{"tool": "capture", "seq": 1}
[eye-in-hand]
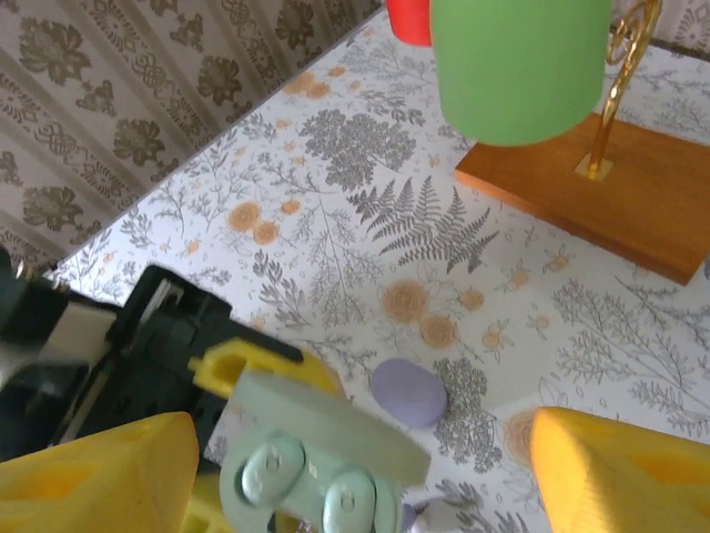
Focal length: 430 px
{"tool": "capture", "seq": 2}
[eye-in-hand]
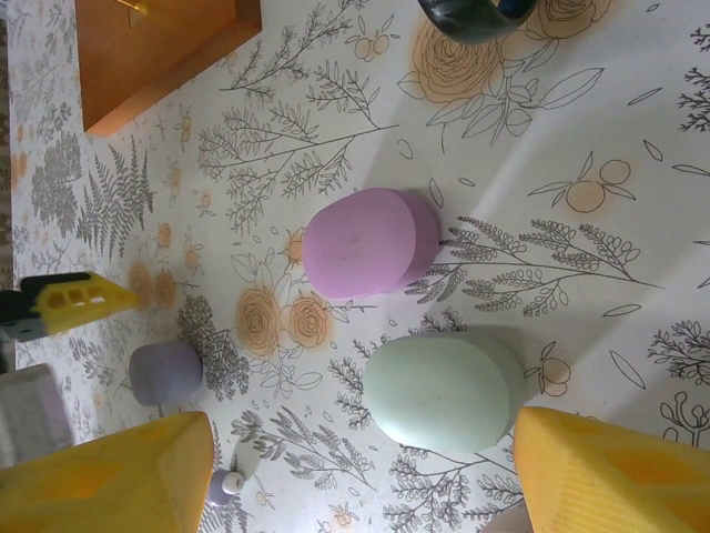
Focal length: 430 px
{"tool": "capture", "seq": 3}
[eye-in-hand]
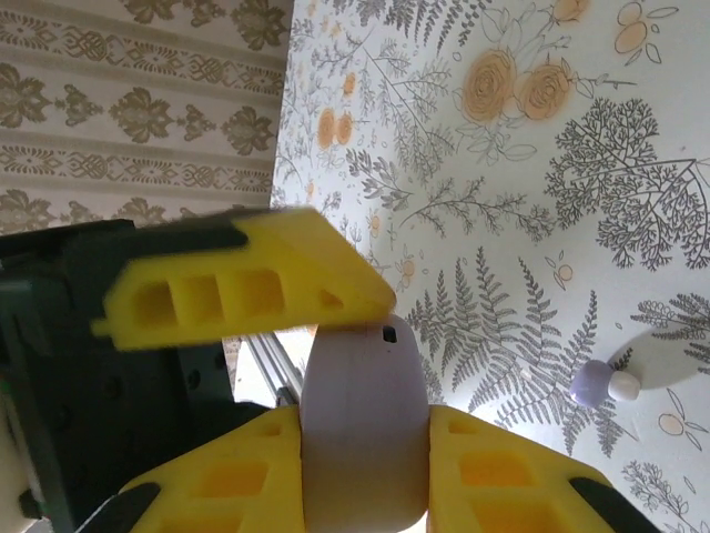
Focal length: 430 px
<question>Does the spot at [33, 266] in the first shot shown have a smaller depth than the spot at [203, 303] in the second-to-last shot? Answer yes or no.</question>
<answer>No</answer>
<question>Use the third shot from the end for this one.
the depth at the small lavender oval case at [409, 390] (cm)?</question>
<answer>31.8 centimetres</answer>
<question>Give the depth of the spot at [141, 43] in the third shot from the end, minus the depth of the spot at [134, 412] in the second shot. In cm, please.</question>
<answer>17.2 centimetres</answer>
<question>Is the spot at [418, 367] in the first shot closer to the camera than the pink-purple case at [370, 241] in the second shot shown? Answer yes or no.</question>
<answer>No</answer>
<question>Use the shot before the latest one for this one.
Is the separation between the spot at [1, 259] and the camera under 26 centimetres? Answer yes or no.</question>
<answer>No</answer>
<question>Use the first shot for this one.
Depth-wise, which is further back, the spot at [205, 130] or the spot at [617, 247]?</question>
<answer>The spot at [205, 130]</answer>
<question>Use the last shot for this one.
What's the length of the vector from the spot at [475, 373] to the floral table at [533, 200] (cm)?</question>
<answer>10.6 centimetres</answer>
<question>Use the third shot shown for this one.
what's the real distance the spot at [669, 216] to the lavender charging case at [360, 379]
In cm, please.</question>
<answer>15.0 centimetres</answer>
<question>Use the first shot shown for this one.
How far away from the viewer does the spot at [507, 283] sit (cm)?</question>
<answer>36.5 centimetres</answer>
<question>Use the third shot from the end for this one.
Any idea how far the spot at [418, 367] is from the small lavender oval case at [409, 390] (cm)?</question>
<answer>1.8 centimetres</answer>
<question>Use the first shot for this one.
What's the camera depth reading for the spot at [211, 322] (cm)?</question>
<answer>15.6 centimetres</answer>
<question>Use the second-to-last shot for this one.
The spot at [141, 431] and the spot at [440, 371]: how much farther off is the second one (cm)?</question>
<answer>7.1 centimetres</answer>
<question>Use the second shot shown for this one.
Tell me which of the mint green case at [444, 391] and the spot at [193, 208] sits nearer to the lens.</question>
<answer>The mint green case at [444, 391]</answer>
